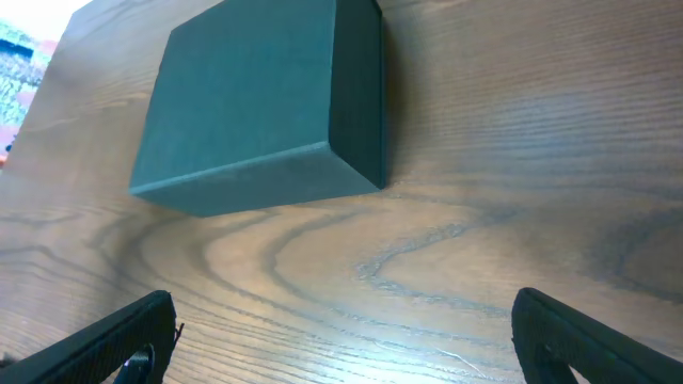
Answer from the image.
What's the left-right separation from the fingertips to the dark teal-green matte box seen at (264, 138)? -> left by 4.9 centimeters
Would moving the gripper 30 centimeters in its pointing direction leave it still before the dark teal-green matte box seen at (264, 138)? -> no
